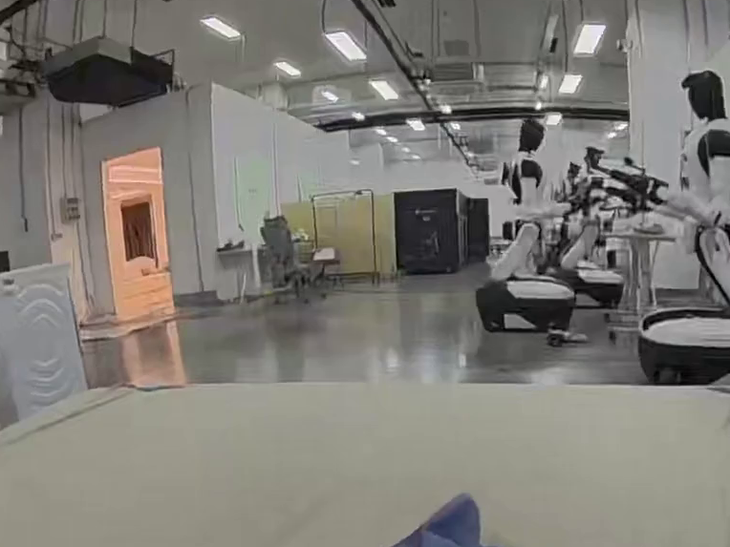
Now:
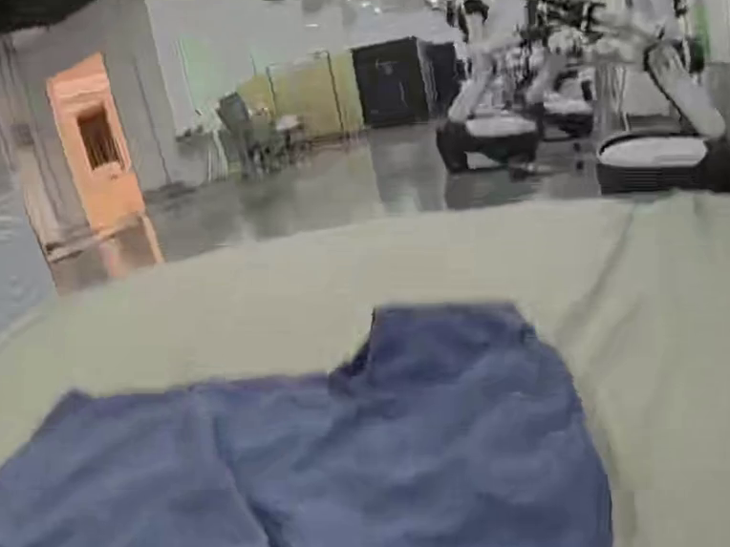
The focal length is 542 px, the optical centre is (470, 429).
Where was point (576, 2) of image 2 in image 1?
[641, 179]
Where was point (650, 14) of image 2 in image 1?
[707, 197]
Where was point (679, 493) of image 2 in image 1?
out of view
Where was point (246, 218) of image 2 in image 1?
[272, 342]
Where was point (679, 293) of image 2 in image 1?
out of view
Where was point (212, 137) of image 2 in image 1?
[251, 255]
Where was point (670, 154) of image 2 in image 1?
[713, 334]
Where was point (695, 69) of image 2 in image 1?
out of view
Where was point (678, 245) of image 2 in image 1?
out of view
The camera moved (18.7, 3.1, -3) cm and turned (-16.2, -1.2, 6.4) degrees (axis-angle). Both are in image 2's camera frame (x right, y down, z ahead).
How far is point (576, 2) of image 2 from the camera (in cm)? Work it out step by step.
Same point in image 1: (641, 179)
Lens distortion: too large to triangulate
Depth ≈ 171.6 cm
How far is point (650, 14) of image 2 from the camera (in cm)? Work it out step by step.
Same point in image 1: (707, 197)
Lens distortion: too large to triangulate
Depth ≈ 173.9 cm
